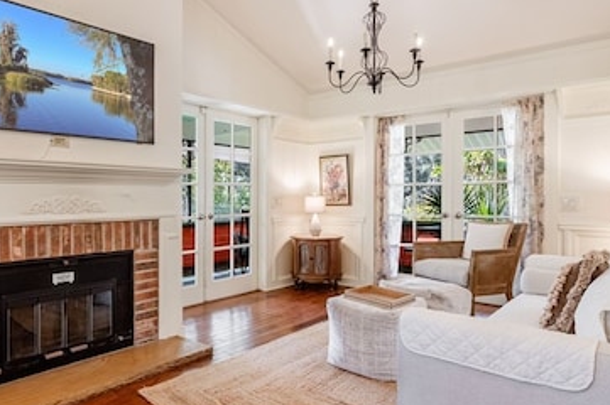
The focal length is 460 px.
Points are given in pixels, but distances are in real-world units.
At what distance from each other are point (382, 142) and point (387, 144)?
62 millimetres

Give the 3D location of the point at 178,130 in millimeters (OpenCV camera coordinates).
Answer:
(-999, -556, 3410)

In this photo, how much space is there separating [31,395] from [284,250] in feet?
12.0

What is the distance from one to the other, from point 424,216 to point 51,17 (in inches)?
167

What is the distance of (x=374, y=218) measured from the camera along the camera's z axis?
5.63 metres

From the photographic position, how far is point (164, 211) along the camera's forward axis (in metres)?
3.32

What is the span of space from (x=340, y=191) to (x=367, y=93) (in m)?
1.25

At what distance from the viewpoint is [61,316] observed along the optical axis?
271cm

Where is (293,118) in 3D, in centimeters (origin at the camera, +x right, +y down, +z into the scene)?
(-20, -106, 576)

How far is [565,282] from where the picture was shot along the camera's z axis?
2.34m

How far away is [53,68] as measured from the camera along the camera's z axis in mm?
2593

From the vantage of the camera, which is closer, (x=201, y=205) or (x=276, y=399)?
(x=276, y=399)

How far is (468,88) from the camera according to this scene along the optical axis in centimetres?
511

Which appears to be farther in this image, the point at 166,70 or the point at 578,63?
the point at 578,63

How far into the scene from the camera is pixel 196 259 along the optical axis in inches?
185

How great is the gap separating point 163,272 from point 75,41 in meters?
1.71

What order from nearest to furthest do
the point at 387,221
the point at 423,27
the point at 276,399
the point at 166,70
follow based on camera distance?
the point at 276,399 → the point at 166,70 → the point at 423,27 → the point at 387,221

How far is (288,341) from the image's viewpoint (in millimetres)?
3549

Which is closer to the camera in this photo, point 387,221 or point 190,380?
point 190,380

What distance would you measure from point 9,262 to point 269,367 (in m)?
1.74

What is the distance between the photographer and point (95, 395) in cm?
245

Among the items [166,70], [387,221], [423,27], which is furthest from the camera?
[387,221]

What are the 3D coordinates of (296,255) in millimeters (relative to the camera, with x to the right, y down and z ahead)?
(-153, 655, 5701)
